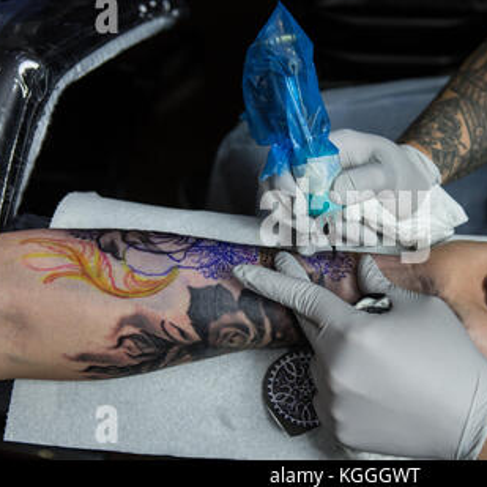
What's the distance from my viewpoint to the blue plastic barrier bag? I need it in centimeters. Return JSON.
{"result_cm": 54.3}

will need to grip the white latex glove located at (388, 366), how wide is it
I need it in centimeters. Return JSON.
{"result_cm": 11.7}

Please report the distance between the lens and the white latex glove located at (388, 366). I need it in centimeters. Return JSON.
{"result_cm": 52.5}

